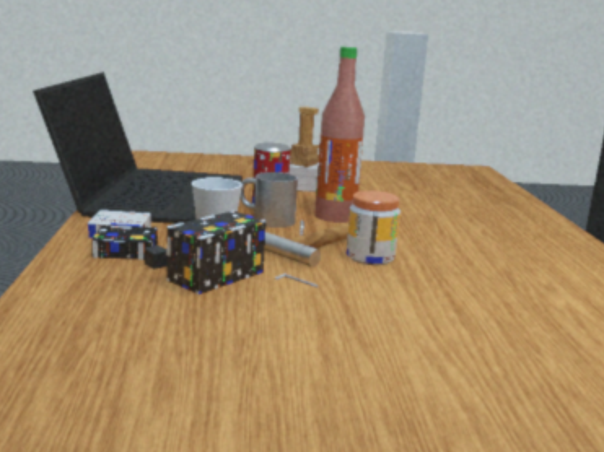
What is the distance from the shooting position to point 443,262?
1.109 m

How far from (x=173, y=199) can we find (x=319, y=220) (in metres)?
0.274

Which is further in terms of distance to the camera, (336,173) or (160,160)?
(160,160)

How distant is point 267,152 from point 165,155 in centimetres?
55.5

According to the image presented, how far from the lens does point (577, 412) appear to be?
28.01 inches

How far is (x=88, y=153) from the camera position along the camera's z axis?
4.256 ft

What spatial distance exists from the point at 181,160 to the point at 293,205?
1.817ft

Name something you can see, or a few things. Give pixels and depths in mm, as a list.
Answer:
- laptop (109, 158): 1395 mm
- box (215, 251): 928 mm
- hammer (303, 243): 1093 mm

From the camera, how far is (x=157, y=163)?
1650 mm

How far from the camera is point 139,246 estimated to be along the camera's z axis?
40.41 inches

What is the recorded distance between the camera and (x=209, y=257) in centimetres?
92.1

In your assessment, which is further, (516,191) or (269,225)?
(516,191)

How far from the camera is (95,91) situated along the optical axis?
4.617ft

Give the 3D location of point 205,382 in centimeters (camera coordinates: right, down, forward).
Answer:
(-9.6, 15.7, 71.1)

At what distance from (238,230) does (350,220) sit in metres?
0.201

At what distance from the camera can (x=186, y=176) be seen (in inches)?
58.63

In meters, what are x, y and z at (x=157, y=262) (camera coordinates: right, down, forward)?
(-0.204, 0.051, 0.998)
